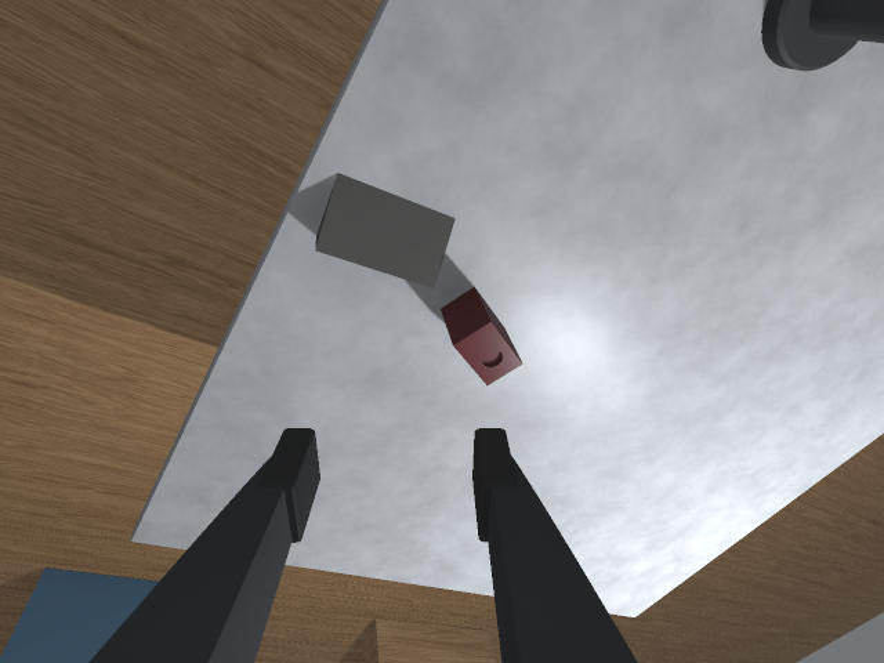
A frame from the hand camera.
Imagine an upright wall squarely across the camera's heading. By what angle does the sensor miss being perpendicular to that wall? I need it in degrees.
36°.

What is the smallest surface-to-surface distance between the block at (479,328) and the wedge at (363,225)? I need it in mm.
41 mm.

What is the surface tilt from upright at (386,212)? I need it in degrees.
63°.

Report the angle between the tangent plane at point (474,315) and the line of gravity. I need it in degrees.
0°.

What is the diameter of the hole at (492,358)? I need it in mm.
21 mm.

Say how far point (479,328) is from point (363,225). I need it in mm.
135 mm.

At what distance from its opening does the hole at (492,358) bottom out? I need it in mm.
4 mm.

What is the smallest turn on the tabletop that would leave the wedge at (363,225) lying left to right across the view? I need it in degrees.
25°.

